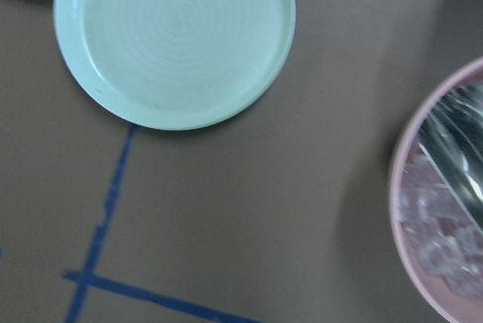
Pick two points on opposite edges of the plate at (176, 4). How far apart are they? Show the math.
True span ≈ 18.9 cm
Opposite edges: (54, 11), (295, 11)
Apparent span = 295 - 54 = 241 px
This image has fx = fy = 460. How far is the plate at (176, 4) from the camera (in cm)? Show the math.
Distance from the camera = focal length * true span / apparent span = 460 * 18.9 / 241 = 36.1 cm
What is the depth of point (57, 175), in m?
0.375
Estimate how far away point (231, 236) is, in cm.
38.2
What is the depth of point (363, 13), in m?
0.386
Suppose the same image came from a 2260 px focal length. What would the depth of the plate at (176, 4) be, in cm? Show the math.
Distance from the camera = focal length * true span / apparent span = 2260 * 18.9 / 241 = 177.2 cm
